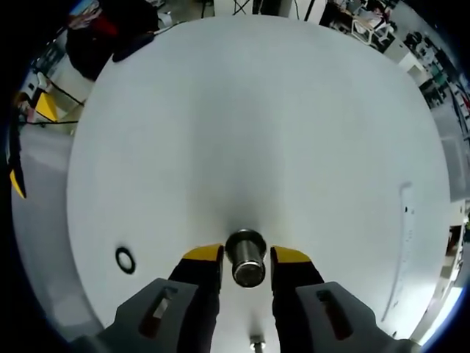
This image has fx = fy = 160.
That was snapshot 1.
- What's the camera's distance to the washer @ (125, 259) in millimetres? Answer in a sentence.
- It's 129 millimetres away.
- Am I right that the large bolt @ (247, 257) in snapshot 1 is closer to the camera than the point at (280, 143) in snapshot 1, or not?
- Yes.
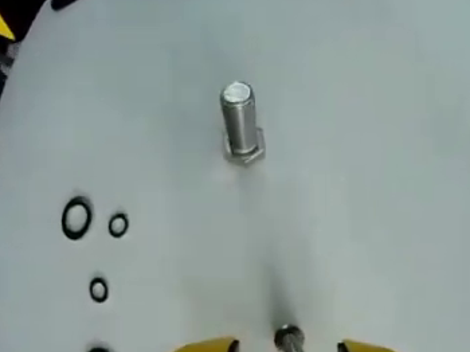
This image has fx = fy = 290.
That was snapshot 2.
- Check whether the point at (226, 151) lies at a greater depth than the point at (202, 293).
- Yes.
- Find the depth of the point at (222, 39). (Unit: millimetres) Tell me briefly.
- Estimated at 261 millimetres.
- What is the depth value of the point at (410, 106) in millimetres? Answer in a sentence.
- That's 216 millimetres.
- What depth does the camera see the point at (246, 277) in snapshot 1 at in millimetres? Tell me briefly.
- Estimated at 75 millimetres.
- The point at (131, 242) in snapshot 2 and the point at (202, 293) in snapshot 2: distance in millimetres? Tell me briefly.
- Straight line: 63 millimetres.
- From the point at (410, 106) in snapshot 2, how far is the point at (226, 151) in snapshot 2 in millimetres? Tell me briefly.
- Close to 167 millimetres.
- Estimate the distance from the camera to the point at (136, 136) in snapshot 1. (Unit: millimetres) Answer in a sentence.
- The camera is 154 millimetres from the point at (136, 136) in snapshot 1.
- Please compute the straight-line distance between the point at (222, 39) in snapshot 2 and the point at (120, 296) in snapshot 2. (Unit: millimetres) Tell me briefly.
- Looks like 242 millimetres.
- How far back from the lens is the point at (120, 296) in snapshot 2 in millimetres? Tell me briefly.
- 180 millimetres or so.
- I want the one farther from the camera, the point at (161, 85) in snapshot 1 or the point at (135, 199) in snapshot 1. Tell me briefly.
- Looks like the point at (161, 85) in snapshot 1.
